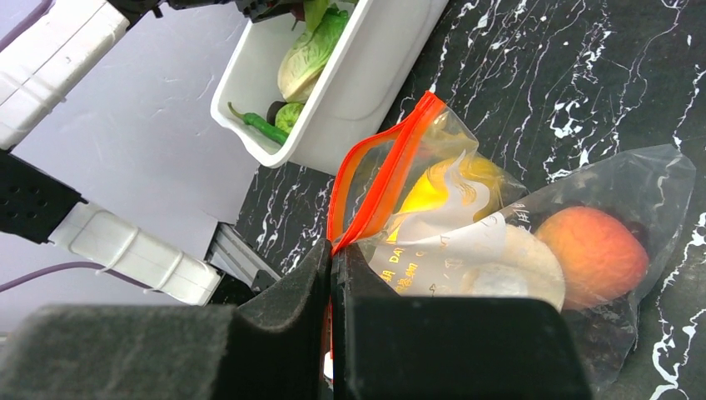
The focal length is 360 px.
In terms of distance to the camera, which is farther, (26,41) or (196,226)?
(196,226)

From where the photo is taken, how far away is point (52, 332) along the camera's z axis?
0.033 meters

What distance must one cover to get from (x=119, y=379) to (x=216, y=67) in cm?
78.6

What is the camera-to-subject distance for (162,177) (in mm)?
717

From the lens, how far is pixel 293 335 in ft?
0.203

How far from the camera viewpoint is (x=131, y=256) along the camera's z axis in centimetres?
42.6

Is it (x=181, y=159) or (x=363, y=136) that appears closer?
(x=363, y=136)

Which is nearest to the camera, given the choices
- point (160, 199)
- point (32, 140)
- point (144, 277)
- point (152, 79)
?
point (144, 277)

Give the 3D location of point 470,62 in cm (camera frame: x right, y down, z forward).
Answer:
(15.2, -18.3, 46.6)

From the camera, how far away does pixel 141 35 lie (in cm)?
62.3

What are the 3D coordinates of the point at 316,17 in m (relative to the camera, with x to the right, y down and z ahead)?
(-0.058, -0.294, 0.568)

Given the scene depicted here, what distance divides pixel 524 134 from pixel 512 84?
0.222 feet

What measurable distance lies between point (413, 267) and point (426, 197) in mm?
34

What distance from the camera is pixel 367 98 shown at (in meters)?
0.479

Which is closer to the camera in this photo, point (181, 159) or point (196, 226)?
point (181, 159)

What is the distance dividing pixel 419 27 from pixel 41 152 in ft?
2.065

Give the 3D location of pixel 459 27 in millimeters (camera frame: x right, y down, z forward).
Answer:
(146, -241, 492)

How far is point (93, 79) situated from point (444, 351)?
2.476 ft

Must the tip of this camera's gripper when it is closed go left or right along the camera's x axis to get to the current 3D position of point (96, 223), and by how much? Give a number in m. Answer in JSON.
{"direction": "left", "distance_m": 0.276}

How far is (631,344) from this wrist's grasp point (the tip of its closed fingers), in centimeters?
28.3

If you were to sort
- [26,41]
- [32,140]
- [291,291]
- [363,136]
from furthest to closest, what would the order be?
[32,140] > [363,136] > [26,41] > [291,291]

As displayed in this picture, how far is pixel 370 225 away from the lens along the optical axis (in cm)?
14.1

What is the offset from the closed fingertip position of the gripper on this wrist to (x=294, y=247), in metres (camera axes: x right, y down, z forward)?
(-0.093, 0.057, 0.473)

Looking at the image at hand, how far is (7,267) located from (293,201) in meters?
0.490

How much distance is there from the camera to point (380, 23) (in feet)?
1.402

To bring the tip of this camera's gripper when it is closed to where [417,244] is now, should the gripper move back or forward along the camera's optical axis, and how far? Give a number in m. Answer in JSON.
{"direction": "forward", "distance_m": 0.020}

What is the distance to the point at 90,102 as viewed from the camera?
60.7 centimetres
